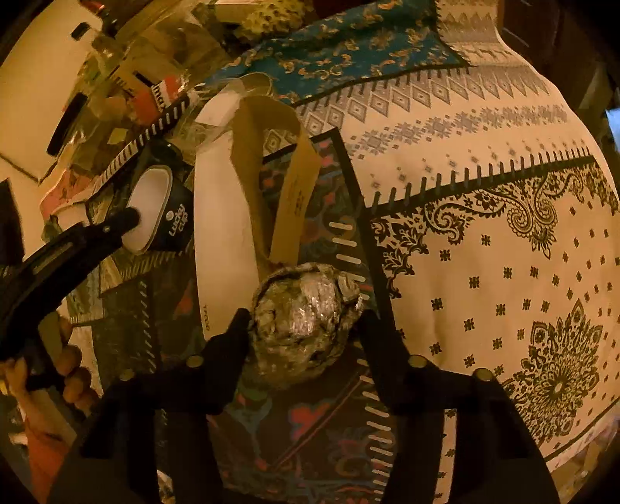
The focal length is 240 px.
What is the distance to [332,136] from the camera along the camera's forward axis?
140mm

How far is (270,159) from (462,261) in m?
0.135

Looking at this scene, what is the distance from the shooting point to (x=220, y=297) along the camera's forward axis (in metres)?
0.146

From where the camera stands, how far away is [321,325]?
97 mm

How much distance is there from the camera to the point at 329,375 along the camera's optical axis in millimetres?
116

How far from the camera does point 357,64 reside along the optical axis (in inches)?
5.73

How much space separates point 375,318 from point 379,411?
5.4cm

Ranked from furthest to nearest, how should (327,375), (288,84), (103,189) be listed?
1. (103,189)
2. (288,84)
3. (327,375)

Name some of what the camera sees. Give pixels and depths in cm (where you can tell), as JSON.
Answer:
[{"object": "cream cloth", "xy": [504, 240], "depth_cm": 9.1}, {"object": "teal cloth", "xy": [341, 58], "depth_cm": 15.3}, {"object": "paper cup", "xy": [171, 209], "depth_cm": 14.8}, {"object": "dark cloth", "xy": [310, 427], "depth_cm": 11.4}, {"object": "crumpled foil ball", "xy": [306, 322]}]

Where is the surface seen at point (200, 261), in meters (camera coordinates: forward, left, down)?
(0.157, 0.073, 0.003)

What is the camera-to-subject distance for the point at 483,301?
91 millimetres

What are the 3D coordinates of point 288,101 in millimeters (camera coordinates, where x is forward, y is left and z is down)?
(162, 12, -124)

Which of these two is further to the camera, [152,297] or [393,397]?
[152,297]

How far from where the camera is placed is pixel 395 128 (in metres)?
0.124

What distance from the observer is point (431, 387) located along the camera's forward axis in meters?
0.062

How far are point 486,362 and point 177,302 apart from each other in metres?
0.210

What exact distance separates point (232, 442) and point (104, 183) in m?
0.296

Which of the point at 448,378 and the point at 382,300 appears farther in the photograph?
the point at 382,300
